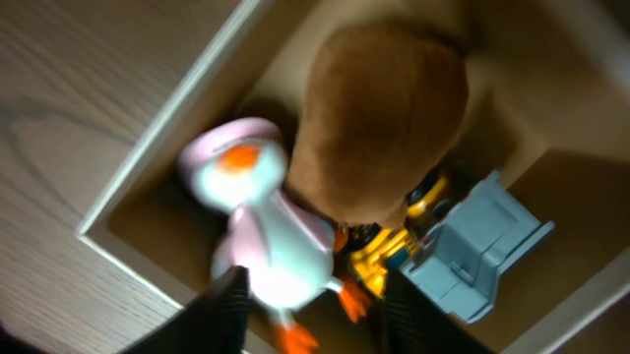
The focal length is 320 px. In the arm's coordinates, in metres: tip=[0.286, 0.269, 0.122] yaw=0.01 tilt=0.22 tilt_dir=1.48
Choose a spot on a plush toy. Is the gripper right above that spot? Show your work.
Plush toy: at (279, 241)
Going straight down, the gripper lands at: (309, 215)
Gap right in the image ≈ -0.015 m
Gap up in the image ≈ -0.011 m
Image right, in the arm's axes = (cos(yaw), sin(yaw)) = (cos(0.01), sin(0.01)) = (1.000, 0.010)
Image up, in the arm's axes = (-sin(yaw), cos(yaw)) = (-0.010, 1.000)
Move = gap right * image right + gap up * image up = -0.015 * (1.000, 0.010) + (-0.011) * (-0.010, 1.000) = (-0.015, -0.011) m
Target = tip + move = (0.286, 0.269) + (-0.015, -0.011) = (0.271, 0.258) m
Distance to move = sqrt((-0.015)^2 + (-0.011)^2) = 0.019 m
Lined up (within 0.02 m)? 0.019 < 0.02, so yes
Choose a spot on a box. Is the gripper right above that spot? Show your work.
Box: at (547, 122)
Going straight down, the gripper lands at: (309, 215)
Gap right in the image ≈ 0.143 m
Gap up in the image ≈ 0.046 m
Image right, in the arm's axes = (cos(yaw), sin(yaw)) = (cos(0.01), sin(0.01)) = (1.000, 0.010)
Image up, in the arm's axes = (-sin(yaw), cos(yaw)) = (-0.010, 1.000)
Move = gap right * image right + gap up * image up = 0.143 * (1.000, 0.010) + 0.046 * (-0.010, 1.000) = (0.143, 0.047) m
Target = tip + move = (0.286, 0.269) + (0.143, 0.047) = (0.429, 0.316) m
Distance to move = sqrt(0.143^2 + 0.047^2) = 0.151 m
Lined up (within 0.02 m)? 0.151 >= 0.02, so no
